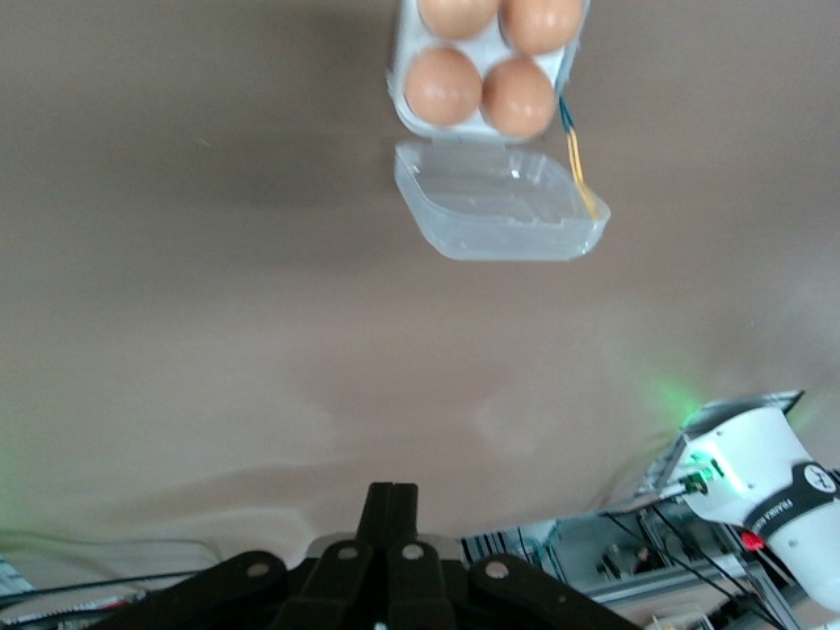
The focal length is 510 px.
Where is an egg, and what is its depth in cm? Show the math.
Location: (441, 88)
Edges: (404, 86), (482, 86)
Span in pixels = 482 - 404 = 78 px
Physical span ≈ 4.4 cm
Depth = focal length * physical span / span in pixels = 510 * 4.4 / 78 = 28.8 cm
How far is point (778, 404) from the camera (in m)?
0.761
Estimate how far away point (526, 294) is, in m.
0.467
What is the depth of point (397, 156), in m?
0.319
